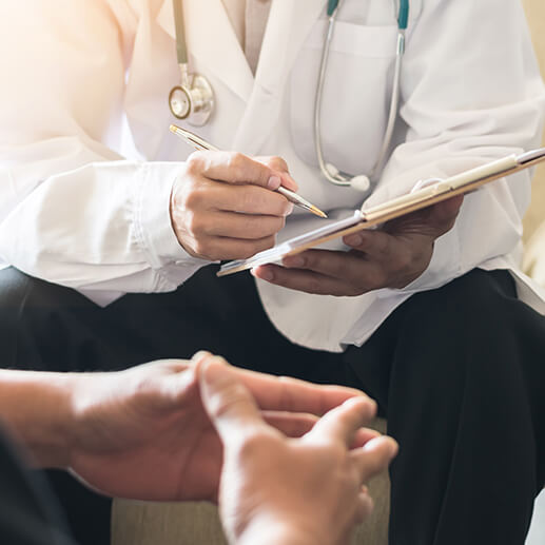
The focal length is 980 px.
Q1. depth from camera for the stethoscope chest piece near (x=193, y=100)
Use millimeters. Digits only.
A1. 837

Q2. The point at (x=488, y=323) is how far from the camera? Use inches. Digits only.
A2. 28.3

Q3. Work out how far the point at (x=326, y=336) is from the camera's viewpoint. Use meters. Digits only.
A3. 0.838

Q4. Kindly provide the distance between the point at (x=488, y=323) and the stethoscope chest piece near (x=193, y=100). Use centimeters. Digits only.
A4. 31.5

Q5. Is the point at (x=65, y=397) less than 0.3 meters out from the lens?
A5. no

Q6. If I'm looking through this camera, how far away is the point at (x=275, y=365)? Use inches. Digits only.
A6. 33.0

